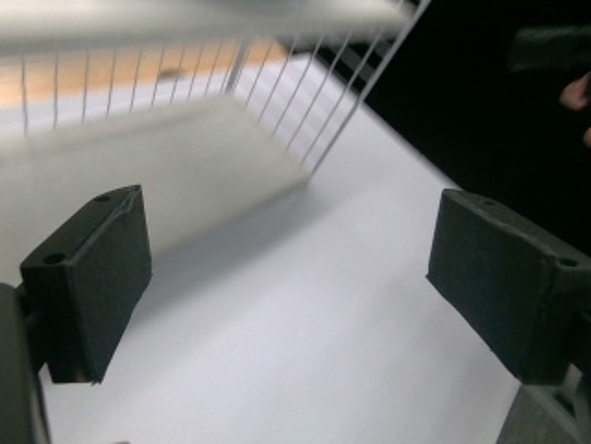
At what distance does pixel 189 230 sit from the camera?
33.7 centimetres

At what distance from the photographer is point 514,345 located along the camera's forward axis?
8.6 cm

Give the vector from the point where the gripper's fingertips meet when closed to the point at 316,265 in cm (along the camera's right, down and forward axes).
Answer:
(1.9, 4.1, 28.6)

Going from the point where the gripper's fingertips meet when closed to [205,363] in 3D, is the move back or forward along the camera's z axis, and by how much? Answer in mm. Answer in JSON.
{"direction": "forward", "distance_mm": 178}

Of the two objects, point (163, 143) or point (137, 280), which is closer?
point (137, 280)

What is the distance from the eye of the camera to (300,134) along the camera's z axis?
526mm

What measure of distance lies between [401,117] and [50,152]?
0.79 meters

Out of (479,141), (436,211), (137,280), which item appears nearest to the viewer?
(137,280)

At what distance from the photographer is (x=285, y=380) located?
30.9 centimetres

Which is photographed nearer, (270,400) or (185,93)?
(270,400)

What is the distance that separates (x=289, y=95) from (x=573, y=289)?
0.54 meters

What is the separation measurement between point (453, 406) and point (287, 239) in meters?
0.21

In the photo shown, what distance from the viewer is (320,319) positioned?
360 mm

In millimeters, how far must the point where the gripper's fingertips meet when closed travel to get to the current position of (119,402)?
212

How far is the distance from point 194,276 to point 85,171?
0.13 metres

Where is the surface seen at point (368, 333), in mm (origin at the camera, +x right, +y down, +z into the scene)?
(66, 102, 373)

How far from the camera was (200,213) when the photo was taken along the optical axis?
354mm

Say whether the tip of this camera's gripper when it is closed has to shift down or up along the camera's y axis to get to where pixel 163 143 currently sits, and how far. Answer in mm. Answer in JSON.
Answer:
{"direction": "up", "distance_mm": 80}

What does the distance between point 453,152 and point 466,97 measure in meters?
0.12

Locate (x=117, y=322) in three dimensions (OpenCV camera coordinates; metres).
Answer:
(-0.039, 0.022, 0.085)

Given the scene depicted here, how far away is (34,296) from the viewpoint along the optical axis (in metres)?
0.07

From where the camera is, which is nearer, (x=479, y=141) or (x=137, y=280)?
(x=137, y=280)

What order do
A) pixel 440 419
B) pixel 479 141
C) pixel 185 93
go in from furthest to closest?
pixel 479 141
pixel 185 93
pixel 440 419

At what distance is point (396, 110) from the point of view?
0.95 m

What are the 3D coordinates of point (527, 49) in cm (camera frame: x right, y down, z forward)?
(15.8, -11.8, 28.5)

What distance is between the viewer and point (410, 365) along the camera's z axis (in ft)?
1.22
